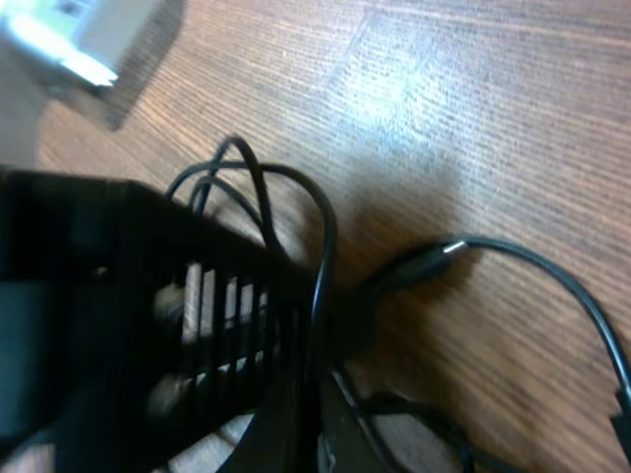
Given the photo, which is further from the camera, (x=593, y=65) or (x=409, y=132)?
(x=409, y=132)

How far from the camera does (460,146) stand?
0.145 m

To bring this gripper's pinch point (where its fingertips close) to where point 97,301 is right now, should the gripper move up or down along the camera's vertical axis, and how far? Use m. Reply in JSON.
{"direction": "up", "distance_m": 0.022}

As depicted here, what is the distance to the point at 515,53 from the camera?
0.140 metres

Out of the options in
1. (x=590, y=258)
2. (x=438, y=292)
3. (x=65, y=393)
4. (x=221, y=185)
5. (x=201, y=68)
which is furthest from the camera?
(x=201, y=68)

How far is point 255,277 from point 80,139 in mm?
275

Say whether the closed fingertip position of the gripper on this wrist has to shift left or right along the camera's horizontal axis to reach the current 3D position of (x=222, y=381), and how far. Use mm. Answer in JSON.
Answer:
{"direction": "left", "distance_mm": 20}

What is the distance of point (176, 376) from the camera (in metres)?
0.094

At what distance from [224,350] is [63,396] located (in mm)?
37

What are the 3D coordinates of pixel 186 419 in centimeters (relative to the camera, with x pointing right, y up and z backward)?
(-2.9, -4.1, -9.4)

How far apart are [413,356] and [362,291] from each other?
1.07 inches

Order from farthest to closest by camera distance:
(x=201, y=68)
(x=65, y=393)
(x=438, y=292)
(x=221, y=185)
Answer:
1. (x=201, y=68)
2. (x=221, y=185)
3. (x=438, y=292)
4. (x=65, y=393)

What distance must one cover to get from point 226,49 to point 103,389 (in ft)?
0.661

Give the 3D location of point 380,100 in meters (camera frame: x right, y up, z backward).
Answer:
(0.025, 0.053, -0.167)

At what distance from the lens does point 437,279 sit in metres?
0.141

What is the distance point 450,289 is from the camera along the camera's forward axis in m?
0.138

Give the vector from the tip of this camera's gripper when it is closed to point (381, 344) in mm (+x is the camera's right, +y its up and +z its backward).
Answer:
(25, -3, -53)

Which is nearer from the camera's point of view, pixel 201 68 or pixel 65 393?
pixel 65 393

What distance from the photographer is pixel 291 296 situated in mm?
118

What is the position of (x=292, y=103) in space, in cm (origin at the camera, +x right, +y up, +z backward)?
(-1.1, 6.1, -19.4)

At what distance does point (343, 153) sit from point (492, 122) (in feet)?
0.186

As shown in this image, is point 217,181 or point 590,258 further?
point 217,181

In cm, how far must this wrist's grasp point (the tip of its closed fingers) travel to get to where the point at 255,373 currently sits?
2.1

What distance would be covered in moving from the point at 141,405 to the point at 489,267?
0.104 m

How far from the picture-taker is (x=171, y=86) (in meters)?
0.256

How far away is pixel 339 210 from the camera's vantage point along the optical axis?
0.552ft

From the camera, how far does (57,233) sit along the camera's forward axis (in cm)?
7.7
